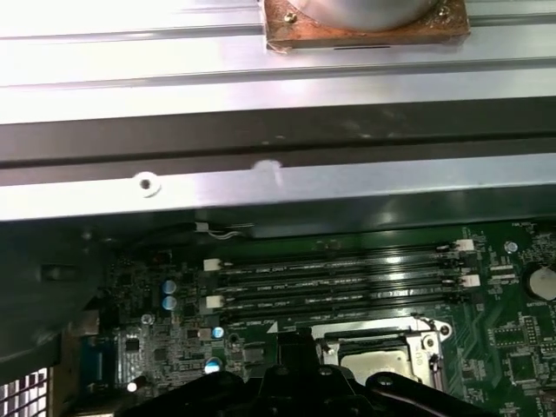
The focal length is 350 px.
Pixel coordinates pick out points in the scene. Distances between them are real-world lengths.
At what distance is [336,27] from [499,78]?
130mm

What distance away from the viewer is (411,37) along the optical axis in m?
0.26

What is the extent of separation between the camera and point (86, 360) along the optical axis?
186 mm

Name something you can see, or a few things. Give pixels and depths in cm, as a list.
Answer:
- cpu (382, 358): 19.5 cm
- case wall (279, 187): 6.6 cm

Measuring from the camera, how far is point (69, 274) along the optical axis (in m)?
0.13

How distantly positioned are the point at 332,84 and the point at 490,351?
0.20m

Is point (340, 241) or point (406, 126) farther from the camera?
point (340, 241)

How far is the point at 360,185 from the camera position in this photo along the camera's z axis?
0.07m

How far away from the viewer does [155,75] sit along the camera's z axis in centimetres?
24.9

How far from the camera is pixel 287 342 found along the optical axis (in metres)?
0.13

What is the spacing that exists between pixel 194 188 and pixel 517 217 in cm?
22.7

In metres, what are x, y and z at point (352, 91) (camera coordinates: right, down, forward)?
(0.056, -0.089, 0.254)

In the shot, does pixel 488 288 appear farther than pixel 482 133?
Yes

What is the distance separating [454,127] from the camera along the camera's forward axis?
0.223 feet

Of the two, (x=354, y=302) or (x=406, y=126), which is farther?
(x=354, y=302)

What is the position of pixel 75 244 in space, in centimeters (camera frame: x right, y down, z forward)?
(-8.0, 1.3, 13.7)

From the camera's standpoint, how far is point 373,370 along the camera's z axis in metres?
0.19

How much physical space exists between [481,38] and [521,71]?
40mm
